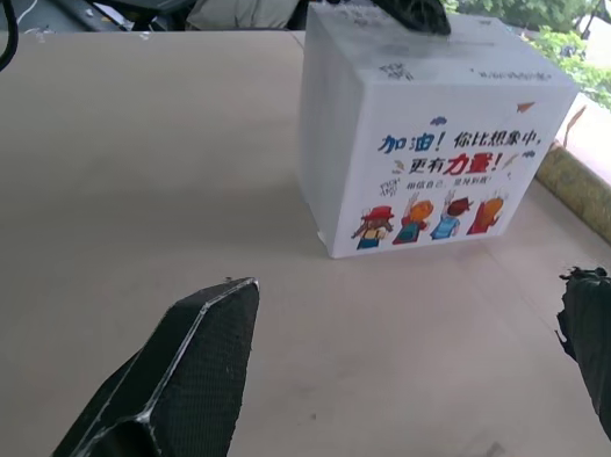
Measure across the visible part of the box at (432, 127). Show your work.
Actual span ~ 19.0 cm
Edges: (300, 127), (558, 127)
Span in the image = 558 - 300 = 258 px
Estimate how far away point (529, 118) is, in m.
0.303
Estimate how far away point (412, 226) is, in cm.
33.4
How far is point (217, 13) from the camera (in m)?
0.898
